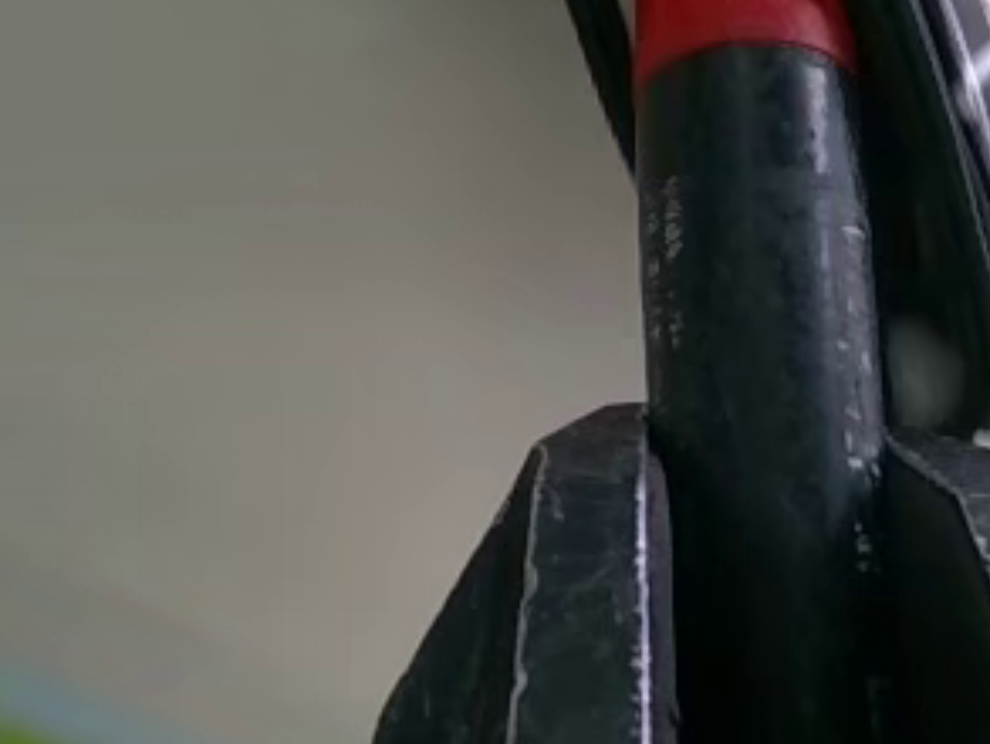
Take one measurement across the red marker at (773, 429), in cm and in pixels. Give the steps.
True size ≈ 1.5 cm
Endpoints: (652, 437), (881, 422)
Apparent size = √((881 - 652)² + (437 - 422)²) = 229 px
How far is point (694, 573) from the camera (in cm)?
8.3
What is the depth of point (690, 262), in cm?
9.4
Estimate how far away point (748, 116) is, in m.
0.10
